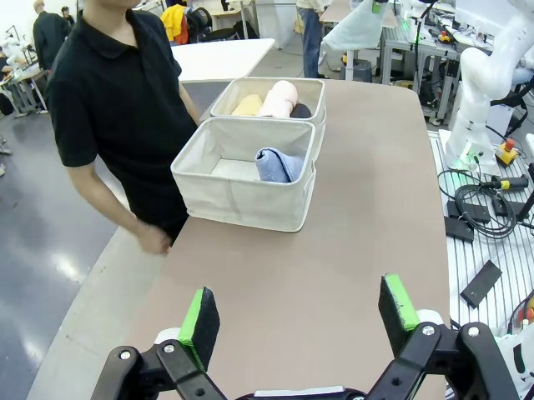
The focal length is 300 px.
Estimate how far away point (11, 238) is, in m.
1.952
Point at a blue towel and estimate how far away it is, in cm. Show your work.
Pixel: (277, 163)
Opposite edges: (273, 182), (281, 153)
Size in pixels = √((281 - 273)² + (182 - 153)²) = 30 px
True size ≈ 5.8 cm
Distance from the camera = focal length × true size / size in pixels = 300 × 5.8 / 30 = 58.0 cm
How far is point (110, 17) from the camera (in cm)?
52.7
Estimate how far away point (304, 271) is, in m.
0.581
